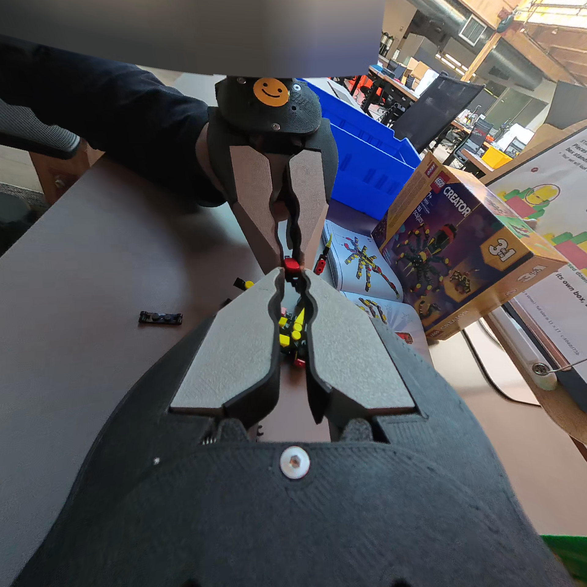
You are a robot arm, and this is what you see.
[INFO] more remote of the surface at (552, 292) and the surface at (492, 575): surface at (552, 292)
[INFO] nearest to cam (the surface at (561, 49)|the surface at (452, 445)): surface at (452, 445)
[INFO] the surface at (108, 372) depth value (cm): 15.6
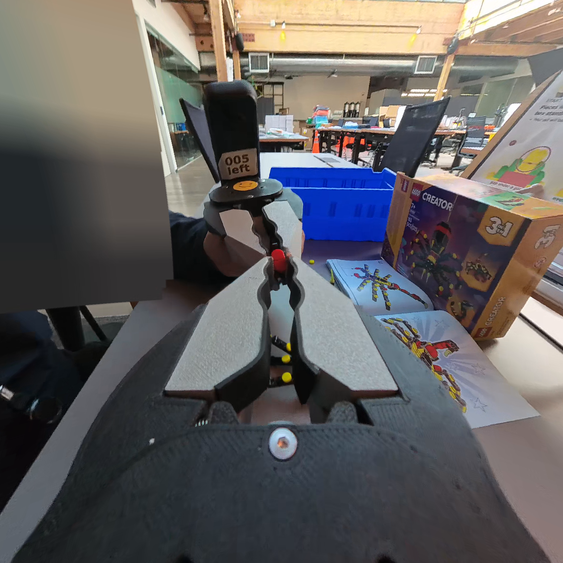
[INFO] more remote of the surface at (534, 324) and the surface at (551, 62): surface at (551, 62)
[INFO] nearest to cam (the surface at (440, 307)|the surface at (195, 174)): surface at (440, 307)
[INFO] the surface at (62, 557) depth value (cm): 3.6
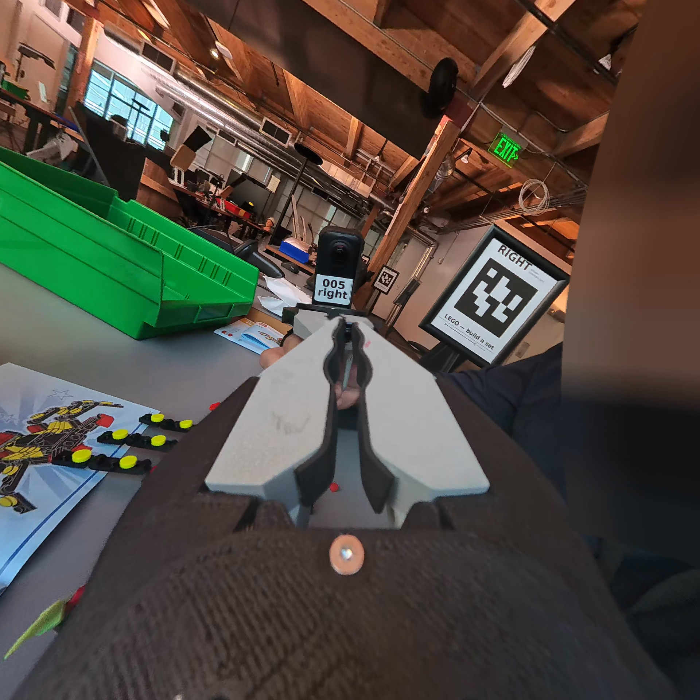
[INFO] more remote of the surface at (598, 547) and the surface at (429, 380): surface at (598, 547)
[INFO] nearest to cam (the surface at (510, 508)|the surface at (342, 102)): surface at (510, 508)
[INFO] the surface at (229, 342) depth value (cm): 42.6
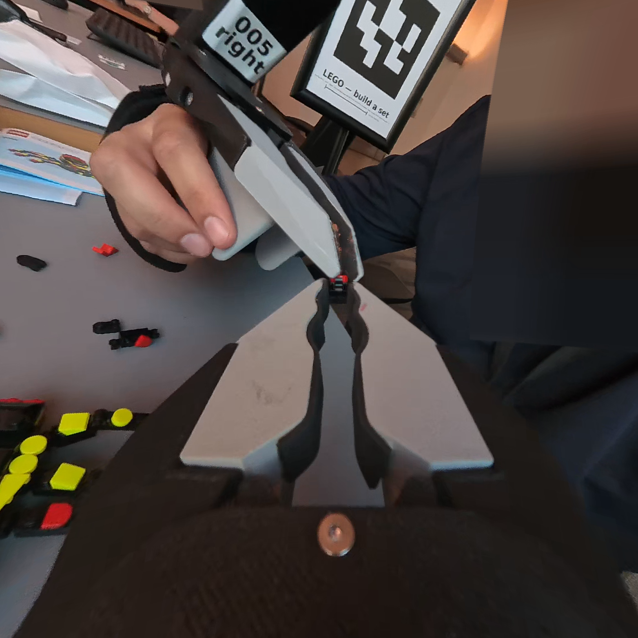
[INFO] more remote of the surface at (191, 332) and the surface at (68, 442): surface at (191, 332)
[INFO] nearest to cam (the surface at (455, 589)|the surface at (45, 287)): surface at (455, 589)
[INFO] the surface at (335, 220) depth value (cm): 15.5
